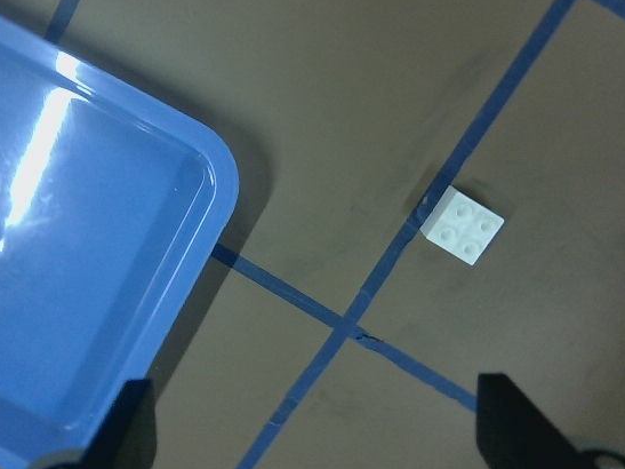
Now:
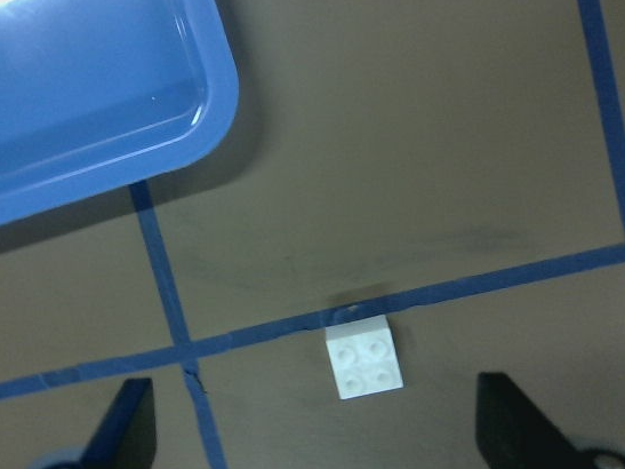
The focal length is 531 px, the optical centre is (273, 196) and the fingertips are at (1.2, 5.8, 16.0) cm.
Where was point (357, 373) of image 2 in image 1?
[466, 239]
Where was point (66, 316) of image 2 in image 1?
[250, 370]
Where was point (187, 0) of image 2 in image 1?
[133, 110]
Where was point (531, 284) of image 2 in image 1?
[528, 73]
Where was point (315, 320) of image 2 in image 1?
[409, 230]
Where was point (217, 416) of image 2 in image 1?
[405, 349]
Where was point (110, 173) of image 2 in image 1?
[193, 259]
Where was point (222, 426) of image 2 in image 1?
[414, 352]
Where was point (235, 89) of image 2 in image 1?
[216, 137]
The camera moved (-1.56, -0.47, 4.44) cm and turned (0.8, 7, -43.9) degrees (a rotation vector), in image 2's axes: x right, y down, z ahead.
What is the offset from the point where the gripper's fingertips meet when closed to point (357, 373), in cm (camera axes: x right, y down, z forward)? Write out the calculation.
Same point in image 1: (466, 239)
Lens distortion: small
With the camera's turn undone = (466, 239) rotated by (-0.8, -7, 43.9) degrees = (319, 340)
Shift in x = 319 − 357 = -38 px
Pixels from centre = 319 − 273 = 46 px
Depth = (focal length × move right − pixels from centre × move ahead) / shift = (531 × (-1.56) − 46 × 4.44) / (-38) = (-828.36 − 204.24) / (-38) = -1032.6 / (-38) = 27.2 cm
Right of the camera = (x − centre x) × depth / focal length = (357 − 273) × 27.2 / 531 = 4.3 cm
Down from the camera = (y − centre y) × depth / focal length = (373 − 196) × 27.2 / 531 = 9.1 cm
Offset = (right, down, depth) − fingertips = (4.3, 9.1, 27.2) − (1.2, 5.8, 16.0) = (3.1, 3.3, 11.2) cm
Between the fingers? no
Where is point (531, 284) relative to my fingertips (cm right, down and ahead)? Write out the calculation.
Same point in image 1: (528, 73)
Lens distortion: small
With the camera's turn undone = (528, 73) rotated by (-0.8, -7, 43.9) degrees = (468, 263)
Shift in x = 468 − 531 = -63 px
Pixels from centre = 468 − 273 = 195 px
Depth = (focal length × move right − pixels from centre × move ahead) / shift = (531 × (-1.56) − 195 × 4.44) / (-63) = (-828.36 − 865.8) / (-63) = -1694.16 / (-63) = 26.9 cm
Right of the camera = (x − centre x) × depth / focal length = (531 − 273) × 26.9 / 531 = 13.1 cm
Down from the camera = (y − centre y) × depth / focal length = (284 − 196) × 26.9 / 531 = 4.5 cm
Offset = (right, down, depth) − fingertips = (13.1, 4.5, 26.9) − (1.2, 5.8, 16.0) = (11.9, -1.3, 10.9) cm
Between the fingers? no
